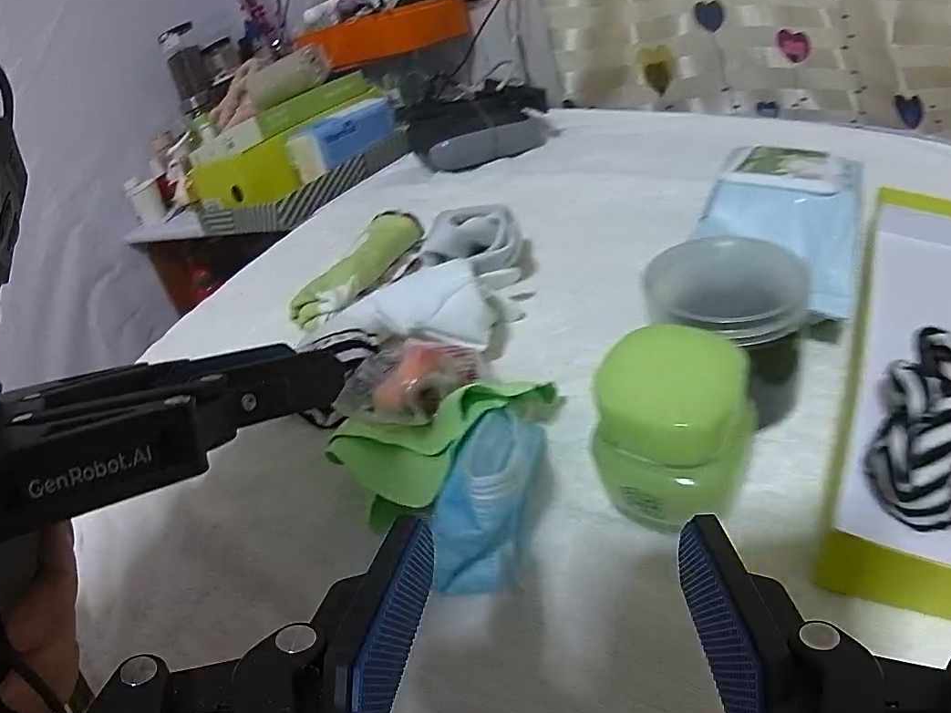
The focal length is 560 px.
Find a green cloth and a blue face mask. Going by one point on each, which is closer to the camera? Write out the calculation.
Green cloth: at (405, 464), depth ≈ 21.2 cm
Blue face mask: at (486, 489), depth ≈ 17.4 cm
Compare the depths: 17.4 < 21.2
Answer: blue face mask
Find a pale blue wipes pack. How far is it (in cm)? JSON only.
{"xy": [800, 201], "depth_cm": 24.3}
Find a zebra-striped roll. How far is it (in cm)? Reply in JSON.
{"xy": [931, 464], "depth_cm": 15.6}
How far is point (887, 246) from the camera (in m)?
0.310
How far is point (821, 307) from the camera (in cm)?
23.3
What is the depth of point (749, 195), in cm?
25.2
